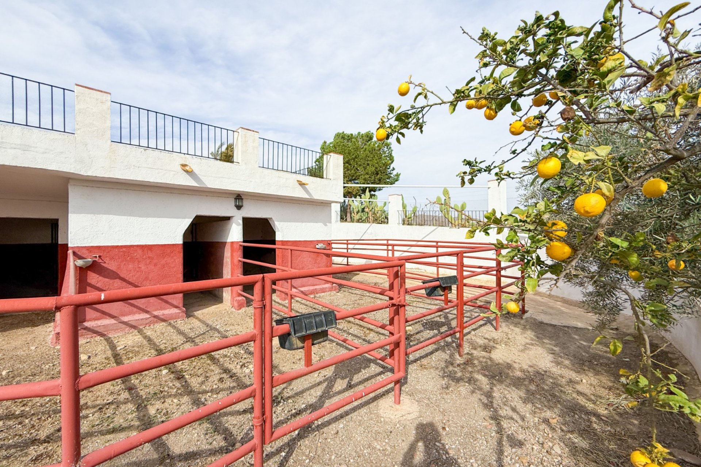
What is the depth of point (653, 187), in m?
1.146
